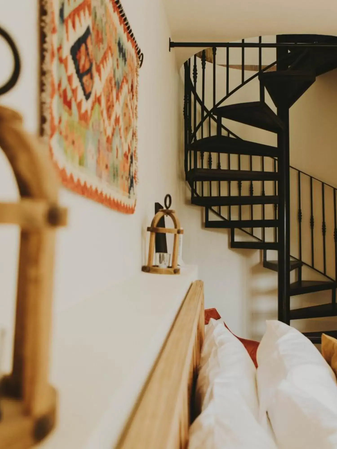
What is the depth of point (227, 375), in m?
1.243
